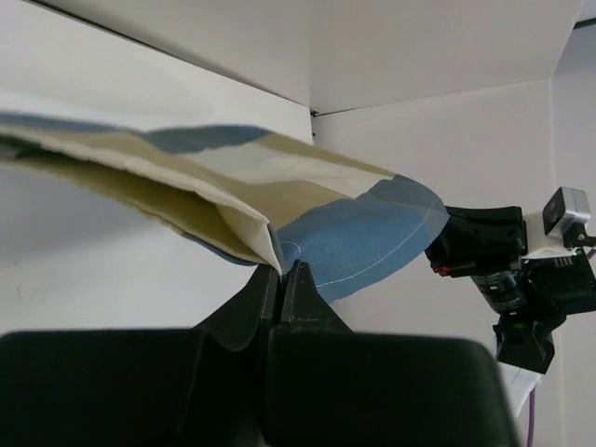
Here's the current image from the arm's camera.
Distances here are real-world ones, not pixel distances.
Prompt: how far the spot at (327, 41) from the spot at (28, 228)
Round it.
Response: 47 centimetres

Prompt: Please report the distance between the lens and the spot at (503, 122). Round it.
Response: 84 centimetres

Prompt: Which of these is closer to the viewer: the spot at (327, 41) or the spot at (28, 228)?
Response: The spot at (28, 228)

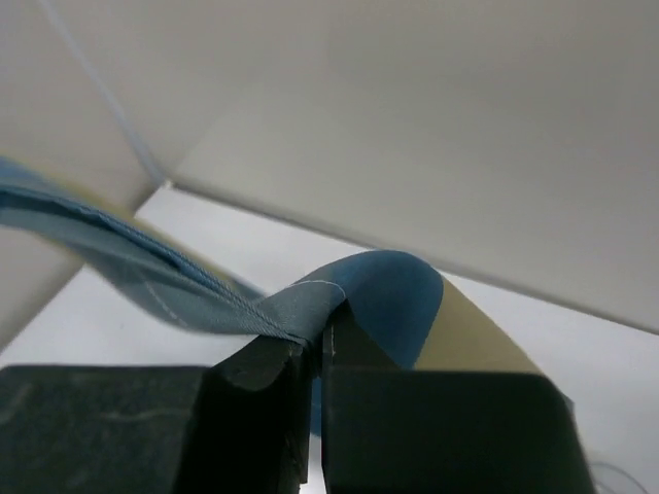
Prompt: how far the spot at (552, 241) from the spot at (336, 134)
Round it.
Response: 30 centimetres

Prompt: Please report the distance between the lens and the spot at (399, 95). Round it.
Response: 43 centimetres

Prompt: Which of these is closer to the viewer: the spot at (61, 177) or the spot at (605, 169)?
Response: The spot at (605, 169)

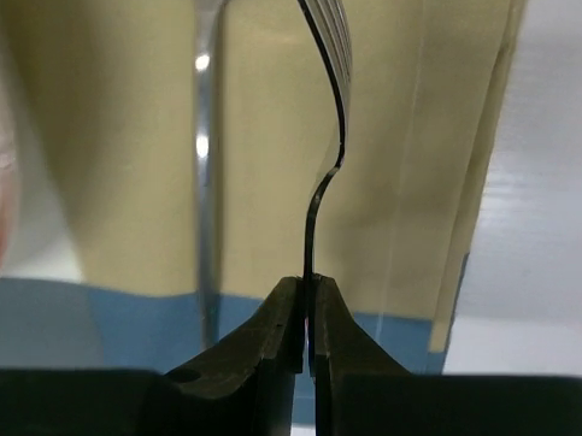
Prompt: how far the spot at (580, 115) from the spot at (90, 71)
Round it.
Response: 15 centimetres

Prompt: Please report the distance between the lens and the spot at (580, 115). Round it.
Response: 13 centimetres

